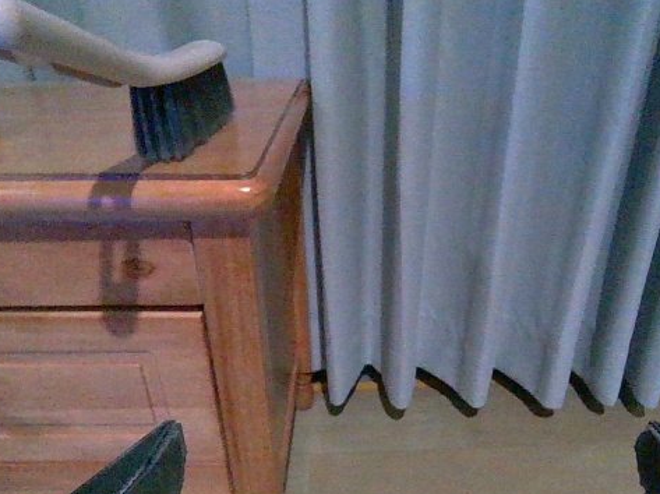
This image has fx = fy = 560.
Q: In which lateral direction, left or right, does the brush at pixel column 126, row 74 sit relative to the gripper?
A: left
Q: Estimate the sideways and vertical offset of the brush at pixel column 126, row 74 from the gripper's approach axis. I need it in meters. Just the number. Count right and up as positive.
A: [-0.151, 0.030]
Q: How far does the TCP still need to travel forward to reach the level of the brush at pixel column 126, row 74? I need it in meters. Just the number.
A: 0.286
